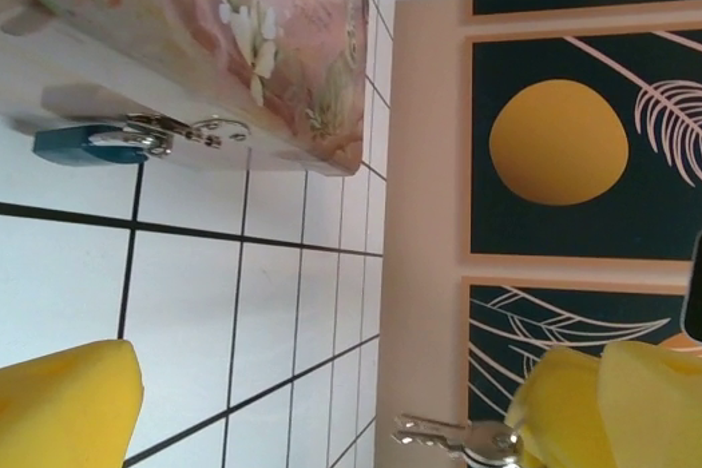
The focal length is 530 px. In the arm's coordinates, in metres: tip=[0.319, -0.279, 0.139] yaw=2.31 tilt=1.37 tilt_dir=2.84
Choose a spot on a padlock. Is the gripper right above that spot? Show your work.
Padlock: pixel (75, 143)
Spot straight below the gripper: left of the picture
Offset right in the picture ≈ 0.036 m
Offset up in the picture ≈ 0.046 m
Picture right, in the arm's axes = (cos(yaw), sin(yaw)) = (cos(2.31), sin(2.31)) = (-0.674, 0.739)
Picture up, in the arm's axes = (-sin(yaw), cos(yaw)) = (-0.739, -0.674)
Move = offset right × picture right + offset up × picture up = 0.036 × (-0.674, 0.739) + 0.046 × (-0.739, -0.674) = (-0.058, -0.004) m
Target = tip + move = (0.319, -0.279) + (-0.058, -0.004) = (0.261, -0.283) m
Distance to move = √((-0.058)² + (-0.004)²) = 0.058 m
Lined up (within 0.02 m)? 0.058 ≥ 0.02, so no
